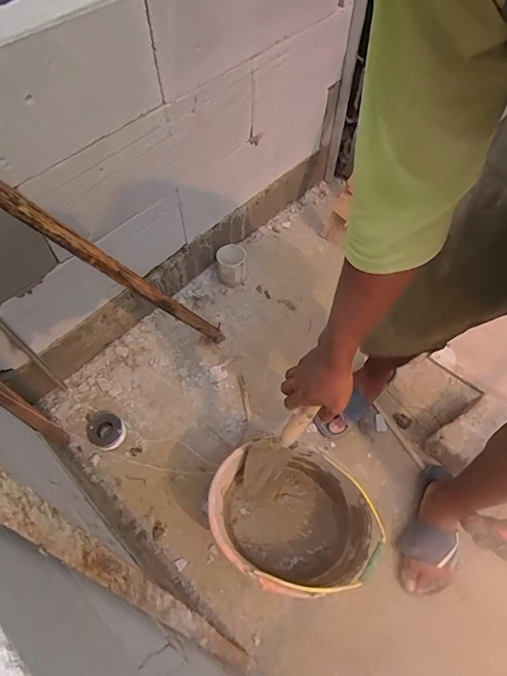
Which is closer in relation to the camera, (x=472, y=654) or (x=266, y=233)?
(x=472, y=654)

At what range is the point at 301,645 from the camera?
90.4 cm

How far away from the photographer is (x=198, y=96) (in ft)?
3.08

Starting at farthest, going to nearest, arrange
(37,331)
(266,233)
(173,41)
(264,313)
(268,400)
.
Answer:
(266,233) > (264,313) > (268,400) > (37,331) > (173,41)

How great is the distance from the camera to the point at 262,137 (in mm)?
1205

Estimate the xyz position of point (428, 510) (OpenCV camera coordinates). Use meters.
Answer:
(0.403, 0.399, 0.969)

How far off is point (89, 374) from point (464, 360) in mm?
1098

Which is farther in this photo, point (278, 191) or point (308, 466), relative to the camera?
point (278, 191)

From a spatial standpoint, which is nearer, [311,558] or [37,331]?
[311,558]

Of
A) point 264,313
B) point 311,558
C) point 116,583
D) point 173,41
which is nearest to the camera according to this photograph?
point 116,583

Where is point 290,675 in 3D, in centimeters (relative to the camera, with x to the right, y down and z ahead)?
(7.7, 70.4, 87.7)

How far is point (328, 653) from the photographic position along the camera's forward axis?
2.963 ft

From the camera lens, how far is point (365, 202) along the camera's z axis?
43.0cm

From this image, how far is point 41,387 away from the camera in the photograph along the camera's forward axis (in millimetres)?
1114

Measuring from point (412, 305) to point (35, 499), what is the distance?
0.57m

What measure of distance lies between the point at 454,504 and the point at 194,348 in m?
0.78

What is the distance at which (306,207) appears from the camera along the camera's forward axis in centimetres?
161.2

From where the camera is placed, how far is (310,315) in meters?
1.34

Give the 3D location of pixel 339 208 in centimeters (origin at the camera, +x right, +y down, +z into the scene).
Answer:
(28.4, -43.1, 139.5)

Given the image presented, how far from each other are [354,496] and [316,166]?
1185mm

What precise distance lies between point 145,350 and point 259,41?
0.84 m

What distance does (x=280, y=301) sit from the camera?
1.36 metres

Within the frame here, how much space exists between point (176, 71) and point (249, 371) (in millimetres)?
755
